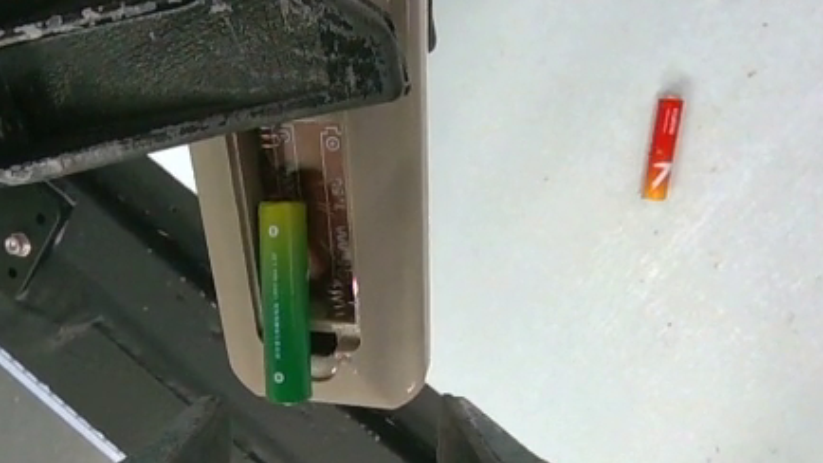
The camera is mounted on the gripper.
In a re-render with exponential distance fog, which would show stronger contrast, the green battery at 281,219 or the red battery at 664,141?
the green battery

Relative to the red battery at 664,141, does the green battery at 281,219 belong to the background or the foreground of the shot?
the foreground

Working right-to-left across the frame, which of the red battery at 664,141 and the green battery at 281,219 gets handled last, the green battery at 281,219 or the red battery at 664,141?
the green battery

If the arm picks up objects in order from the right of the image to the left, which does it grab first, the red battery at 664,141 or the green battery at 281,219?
the red battery

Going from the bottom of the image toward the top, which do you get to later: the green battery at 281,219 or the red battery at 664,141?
the red battery

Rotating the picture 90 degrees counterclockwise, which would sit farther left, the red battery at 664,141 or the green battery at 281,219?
the red battery

